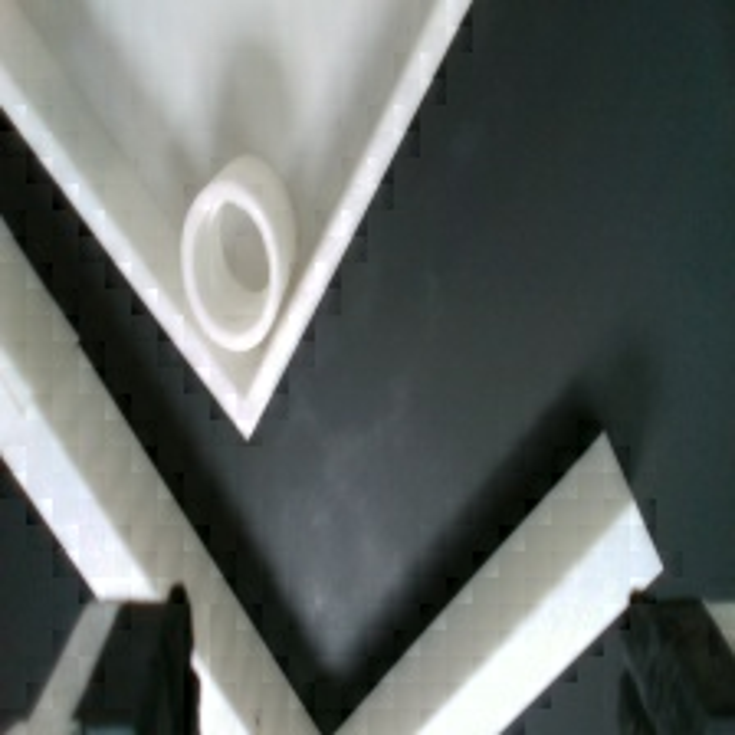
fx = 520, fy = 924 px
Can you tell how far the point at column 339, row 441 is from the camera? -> 0.211m, roughly.
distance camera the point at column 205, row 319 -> About 0.171m from the camera.
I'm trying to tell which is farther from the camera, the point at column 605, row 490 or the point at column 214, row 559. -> The point at column 214, row 559 is the more distant one.
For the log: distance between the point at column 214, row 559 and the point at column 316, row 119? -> It's about 0.117m.
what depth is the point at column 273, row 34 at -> Looks like 0.177m.
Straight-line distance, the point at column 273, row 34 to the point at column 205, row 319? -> 0.059m or so.
